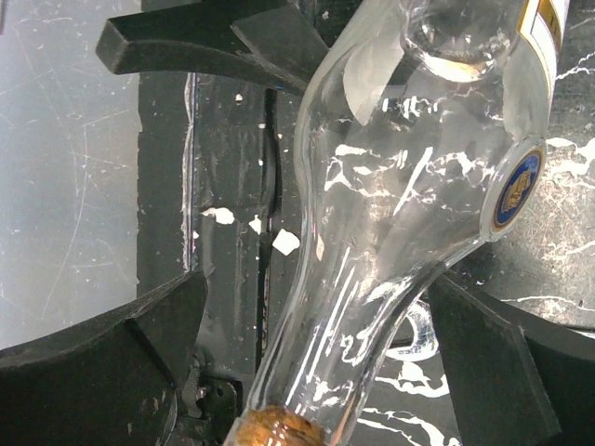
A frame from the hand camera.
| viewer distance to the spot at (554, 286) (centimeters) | 22.6 |
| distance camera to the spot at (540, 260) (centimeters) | 22.8 |
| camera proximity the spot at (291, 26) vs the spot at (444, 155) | spot at (444, 155) |
